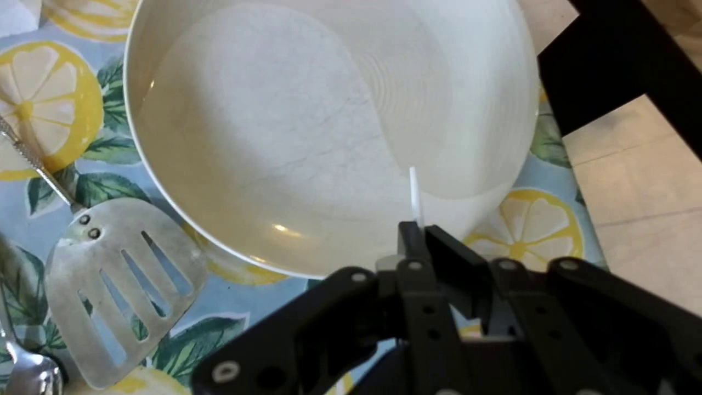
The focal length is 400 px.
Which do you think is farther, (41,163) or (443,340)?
(41,163)

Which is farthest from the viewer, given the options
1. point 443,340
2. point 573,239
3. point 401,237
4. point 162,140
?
point 573,239

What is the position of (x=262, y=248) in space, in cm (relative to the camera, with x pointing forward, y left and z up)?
(20.3, 4.6, -2.4)

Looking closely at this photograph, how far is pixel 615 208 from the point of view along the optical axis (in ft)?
3.487

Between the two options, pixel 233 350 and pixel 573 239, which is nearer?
pixel 233 350

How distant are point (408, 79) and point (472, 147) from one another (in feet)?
0.185

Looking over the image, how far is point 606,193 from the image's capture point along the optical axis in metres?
1.068

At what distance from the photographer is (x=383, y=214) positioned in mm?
224

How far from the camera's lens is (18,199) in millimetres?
222

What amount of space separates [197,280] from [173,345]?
0.162ft

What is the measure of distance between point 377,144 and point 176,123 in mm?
111

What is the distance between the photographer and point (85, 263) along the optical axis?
206 millimetres

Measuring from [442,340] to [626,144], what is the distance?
124.2cm

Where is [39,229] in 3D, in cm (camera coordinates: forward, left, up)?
(22.1, 17.3, -1.6)

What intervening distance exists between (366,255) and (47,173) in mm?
181

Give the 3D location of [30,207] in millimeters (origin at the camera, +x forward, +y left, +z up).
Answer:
(223, 179, -4)

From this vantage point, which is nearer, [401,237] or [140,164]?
[401,237]

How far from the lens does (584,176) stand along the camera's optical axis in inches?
42.16

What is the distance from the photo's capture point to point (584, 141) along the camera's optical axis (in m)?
1.085

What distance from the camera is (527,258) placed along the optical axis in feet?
0.781

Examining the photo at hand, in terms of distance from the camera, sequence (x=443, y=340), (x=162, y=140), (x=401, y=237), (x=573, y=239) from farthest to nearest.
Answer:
(x=573, y=239), (x=162, y=140), (x=401, y=237), (x=443, y=340)

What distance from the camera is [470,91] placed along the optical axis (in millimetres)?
238

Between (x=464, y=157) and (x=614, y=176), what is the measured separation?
3.465ft
